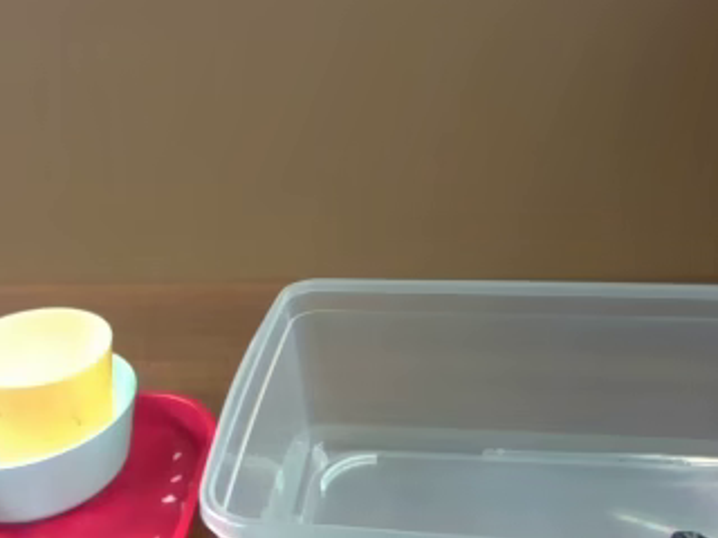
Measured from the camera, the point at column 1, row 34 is 55.5 cm away.
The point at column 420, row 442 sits 40.4 cm from the camera.
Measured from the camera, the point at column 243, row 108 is 57.3 cm away.
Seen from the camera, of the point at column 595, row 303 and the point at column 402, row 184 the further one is the point at column 402, row 184.
